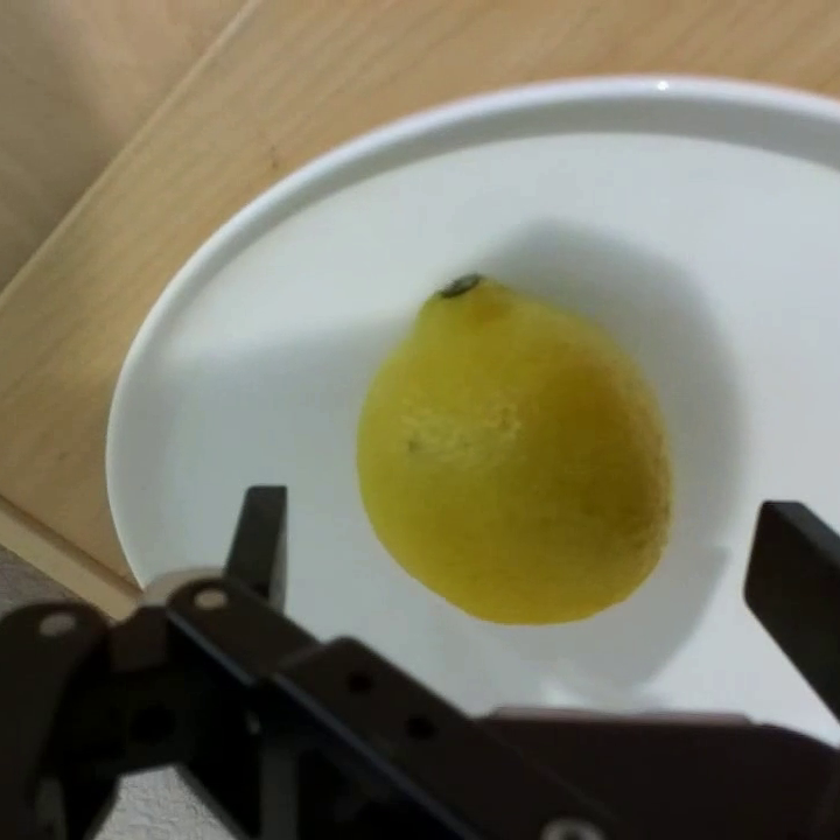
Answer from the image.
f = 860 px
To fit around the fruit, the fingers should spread 7 cm.
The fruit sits 17 cm from the camera.
